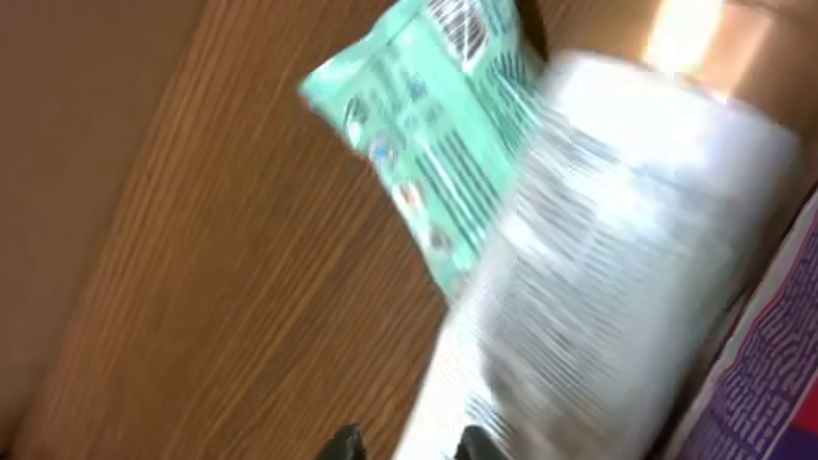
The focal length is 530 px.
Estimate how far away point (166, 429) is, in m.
0.286
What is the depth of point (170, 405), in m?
0.285
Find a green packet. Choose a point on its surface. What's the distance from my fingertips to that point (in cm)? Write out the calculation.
Where the fingertips would meet: at (406, 454), depth ≈ 9.5 cm
Green packet: at (421, 92), depth ≈ 18.7 cm
Forward = object depth − fingertip depth = 18.7 − 9.5 = 9.2 cm
Right of the fingertips ≈ 0.5 cm
Down from the fingertips ≈ -9.4 cm
Distance = √(forward² + right² + down²) = √(9.2² + 0.5² + (-9.4)²) = 13.2 cm
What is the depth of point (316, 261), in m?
0.237
